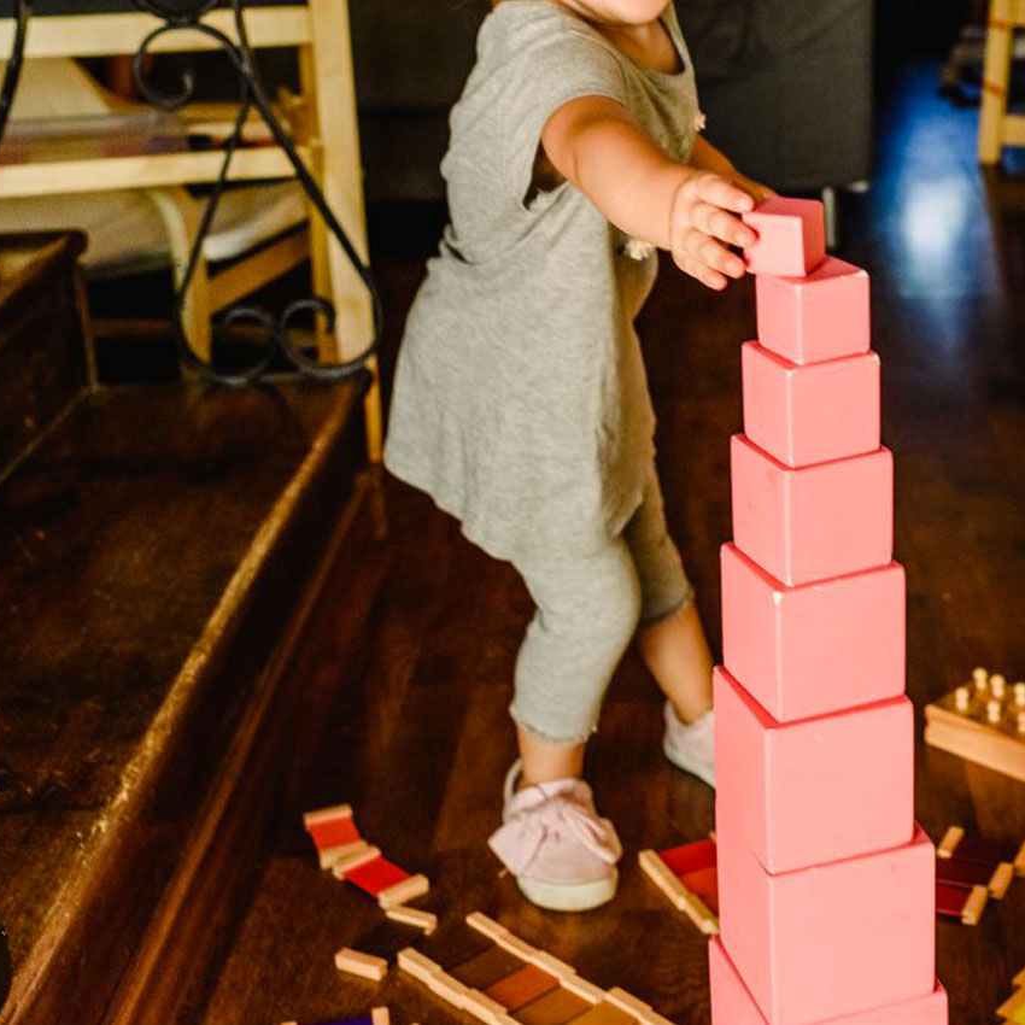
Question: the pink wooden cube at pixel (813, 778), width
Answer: 0.08 m.

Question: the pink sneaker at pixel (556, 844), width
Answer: 0.06 m.

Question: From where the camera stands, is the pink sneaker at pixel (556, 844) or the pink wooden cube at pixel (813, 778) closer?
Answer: The pink wooden cube.

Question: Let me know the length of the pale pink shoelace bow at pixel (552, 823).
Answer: 0.07 m.

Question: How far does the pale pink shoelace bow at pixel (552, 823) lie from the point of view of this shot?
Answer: 1.50 m.

